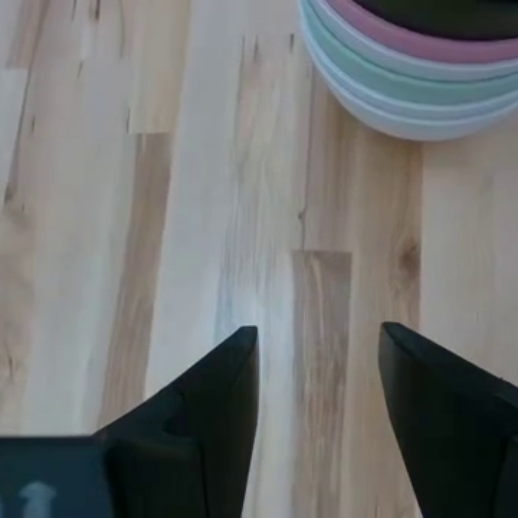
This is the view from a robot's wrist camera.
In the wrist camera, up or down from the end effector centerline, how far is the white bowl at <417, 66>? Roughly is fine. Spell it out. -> seven centimetres up
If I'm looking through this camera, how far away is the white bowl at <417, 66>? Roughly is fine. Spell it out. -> twenty centimetres
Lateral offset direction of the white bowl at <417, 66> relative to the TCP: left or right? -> right
